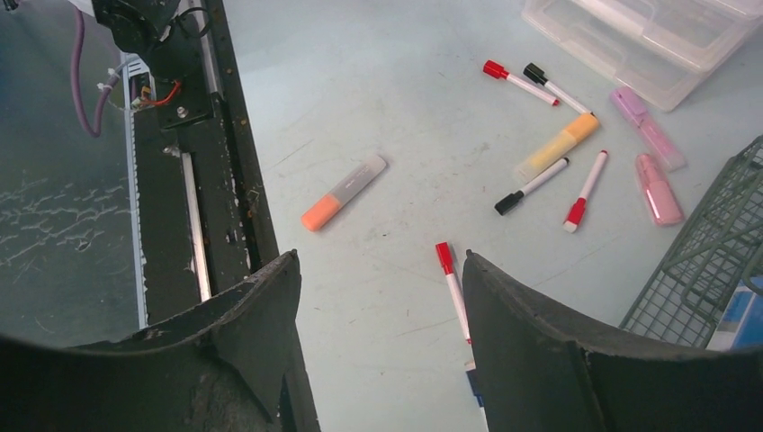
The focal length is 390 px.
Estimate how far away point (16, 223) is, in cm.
47.1
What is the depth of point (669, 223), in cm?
40.5
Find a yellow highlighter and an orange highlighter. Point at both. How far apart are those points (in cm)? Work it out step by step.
Yellow highlighter: at (581, 128), depth ≈ 44.6 cm
Orange highlighter: at (327, 207), depth ≈ 43.2 cm
Offset in the image plane ≈ 30.6 cm
Depth offset = 44.6 - 43.2 = 1.4 cm
Distance = √(offset in the image plane² + depth offset²) = √(30.6² + 1.4²) = 30.6 cm
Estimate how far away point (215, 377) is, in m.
0.072
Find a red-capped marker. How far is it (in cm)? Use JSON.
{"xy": [576, 213], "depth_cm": 41.3}
